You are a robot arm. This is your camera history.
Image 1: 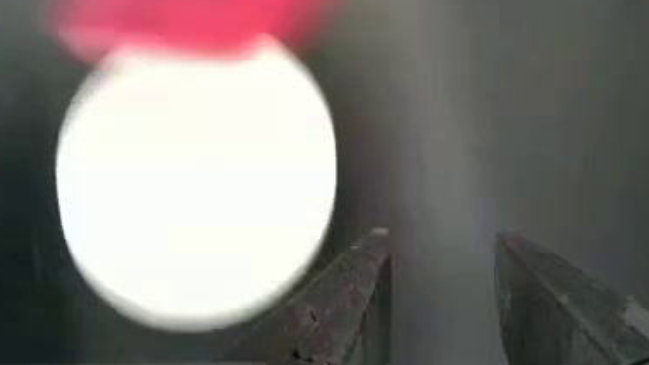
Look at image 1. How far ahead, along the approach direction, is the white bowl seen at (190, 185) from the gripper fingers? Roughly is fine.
189mm
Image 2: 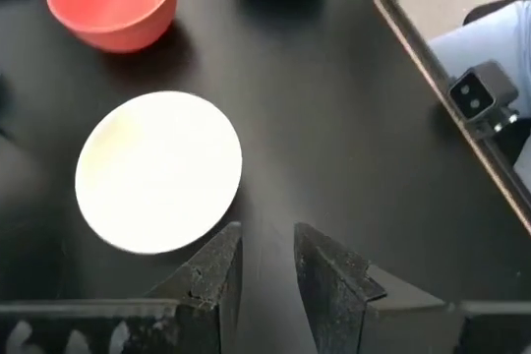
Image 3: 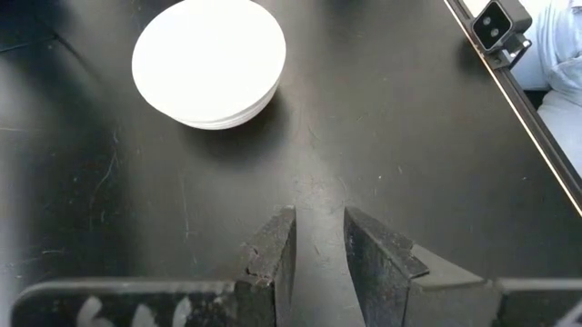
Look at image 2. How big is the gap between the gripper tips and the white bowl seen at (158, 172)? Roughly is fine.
209mm
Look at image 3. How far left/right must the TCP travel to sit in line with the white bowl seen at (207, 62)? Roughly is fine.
left by 100mm
